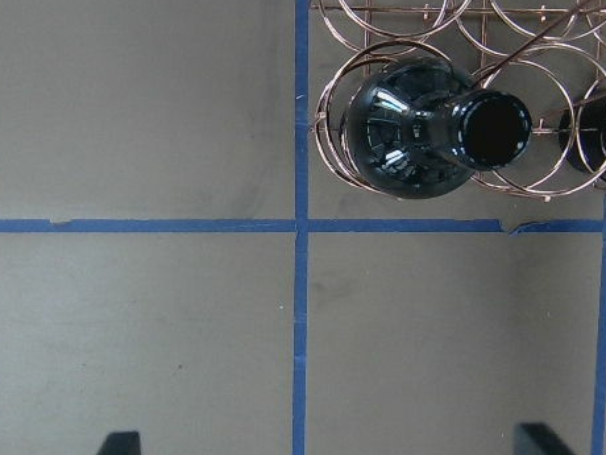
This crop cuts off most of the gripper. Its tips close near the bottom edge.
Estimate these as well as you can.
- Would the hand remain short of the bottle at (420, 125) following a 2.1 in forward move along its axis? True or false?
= True
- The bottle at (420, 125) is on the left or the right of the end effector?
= right
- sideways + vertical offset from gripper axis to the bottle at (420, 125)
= Right: 2.0 in and up: 3.4 in
